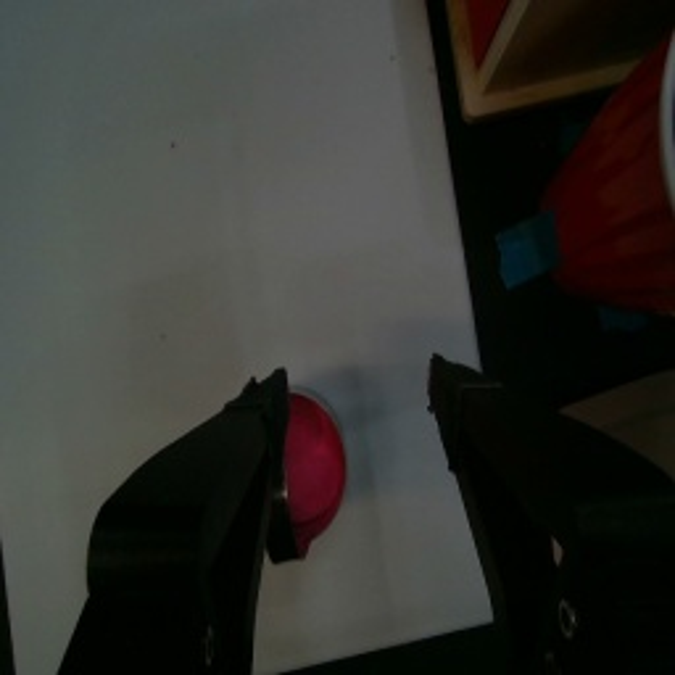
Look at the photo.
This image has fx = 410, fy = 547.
How far does the spot at pixel 159,40 lie from the point of view of this shot?
A) 39.0 centimeters B) 22.6 centimeters C) 67.2 centimeters
Answer: B
How far does the spot at pixel 365,607 lie from the point of view of this shot?
A) 13.6 centimeters B) 22.4 centimeters
Answer: B
How far does the spot at pixel 375,499 lie from the point of view of this shot?
A) 74.9 centimeters B) 22.4 centimeters C) 41.0 centimeters D) 136.8 centimeters
Answer: B
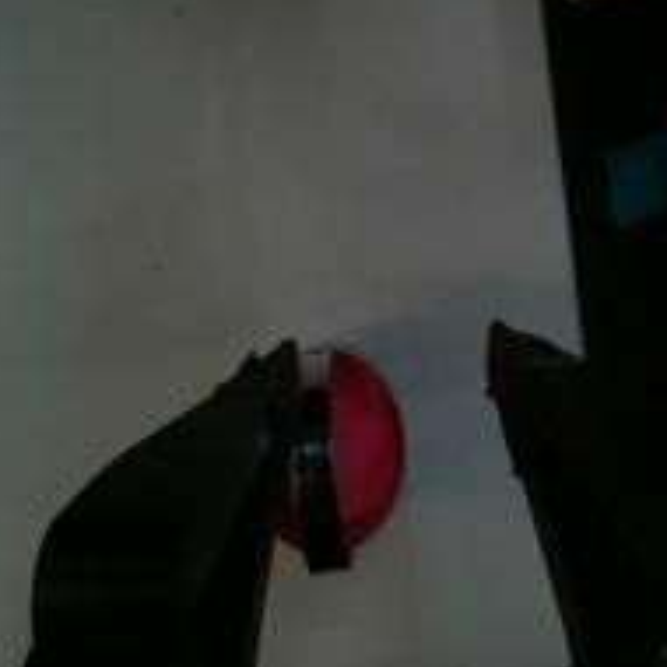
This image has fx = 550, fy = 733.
How far does the spot at pixel 254,387 lie from the point of view of this shot?
A) 47.0 centimeters B) 94.6 centimeters C) 23.3 centimeters D) 11.6 centimeters
Answer: D
How far does the spot at pixel 296,609 lie from the point of view of this shot?
A) 165.0 centimeters B) 85.5 centimeters C) 23.0 centimeters D) 44.3 centimeters
Answer: C
How far does the spot at pixel 437,651 lie from the point of view of this shot?
A) 36.9 centimeters B) 22.8 centimeters
Answer: B
